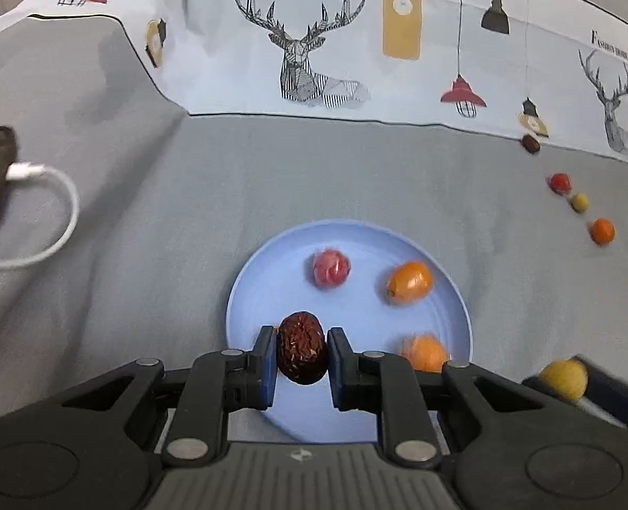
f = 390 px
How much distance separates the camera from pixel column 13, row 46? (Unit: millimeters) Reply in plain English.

The distance from the camera to pixel column 13, row 46 is 235 mm.

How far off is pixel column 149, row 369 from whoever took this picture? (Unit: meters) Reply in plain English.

The camera sees pixel column 149, row 369 at a depth of 0.090 m.

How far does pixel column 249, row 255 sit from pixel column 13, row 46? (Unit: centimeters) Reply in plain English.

Between pixel column 13, row 46 and pixel column 249, row 255, the distance is 30.9 cm.

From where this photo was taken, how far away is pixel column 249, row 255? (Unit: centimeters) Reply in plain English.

The estimated depth of pixel column 249, row 255 from the camera is 35.1 cm.

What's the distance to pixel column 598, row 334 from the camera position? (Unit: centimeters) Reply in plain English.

From the lens, pixel column 598, row 334 is about 34.6 cm away.

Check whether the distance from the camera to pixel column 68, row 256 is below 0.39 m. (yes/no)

yes

